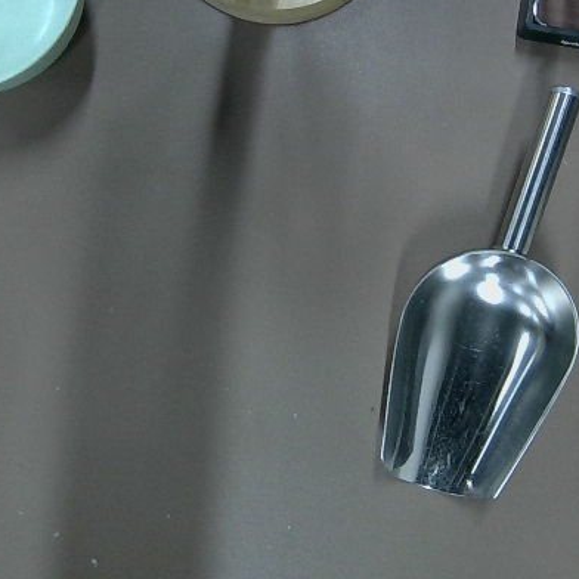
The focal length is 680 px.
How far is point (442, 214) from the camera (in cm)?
41.5
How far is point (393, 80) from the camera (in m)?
0.421
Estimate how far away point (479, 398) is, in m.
0.383
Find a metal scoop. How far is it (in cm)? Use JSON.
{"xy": [486, 334], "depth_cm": 37.8}
